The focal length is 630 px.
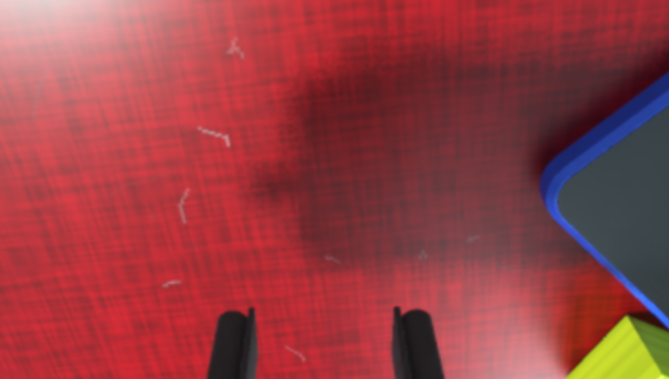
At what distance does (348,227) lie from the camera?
16.3cm

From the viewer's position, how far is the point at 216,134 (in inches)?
5.76

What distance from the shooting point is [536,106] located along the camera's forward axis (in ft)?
0.477

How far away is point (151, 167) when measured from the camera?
0.494 feet

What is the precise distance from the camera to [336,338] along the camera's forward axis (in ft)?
0.606

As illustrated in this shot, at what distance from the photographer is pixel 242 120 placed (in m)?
0.144
